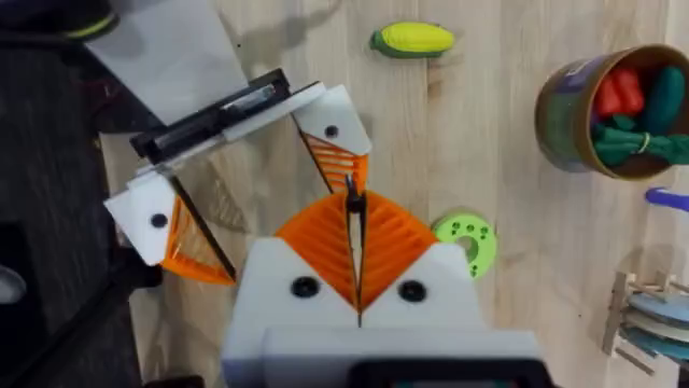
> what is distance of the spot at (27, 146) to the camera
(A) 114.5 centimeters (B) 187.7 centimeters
A
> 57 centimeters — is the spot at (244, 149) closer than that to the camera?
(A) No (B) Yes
B
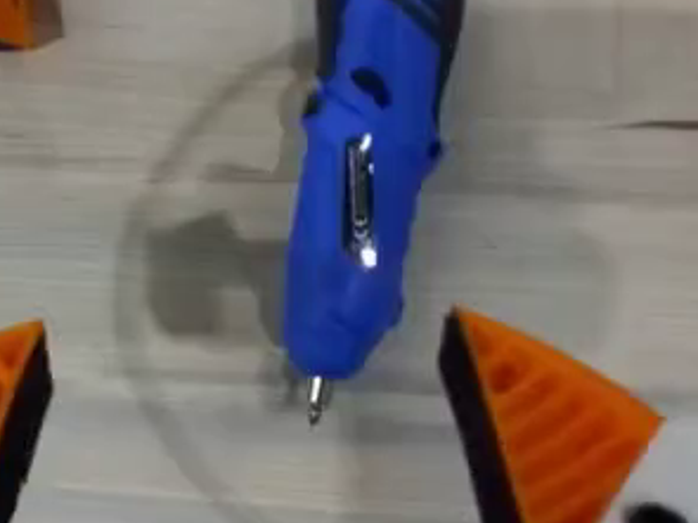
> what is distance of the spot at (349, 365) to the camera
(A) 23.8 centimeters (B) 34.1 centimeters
B
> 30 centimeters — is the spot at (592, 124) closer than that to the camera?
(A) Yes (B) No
B
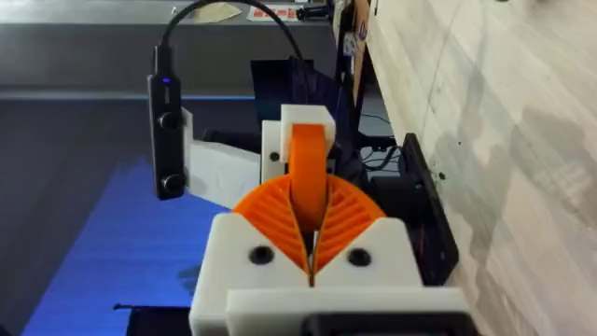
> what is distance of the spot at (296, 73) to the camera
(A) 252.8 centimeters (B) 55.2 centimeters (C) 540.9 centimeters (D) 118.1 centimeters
D
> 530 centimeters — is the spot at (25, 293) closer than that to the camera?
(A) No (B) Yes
B
